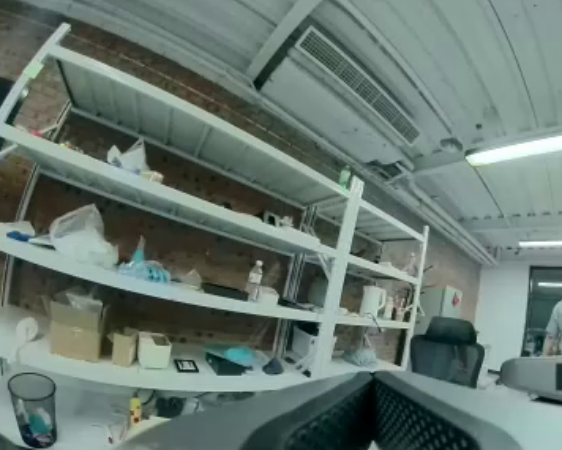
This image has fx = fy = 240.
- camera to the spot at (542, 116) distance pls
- 106.8 cm
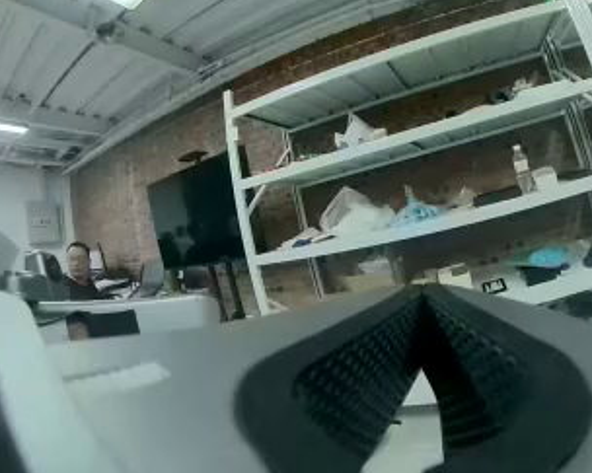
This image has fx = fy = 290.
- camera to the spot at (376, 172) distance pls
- 188.3 cm
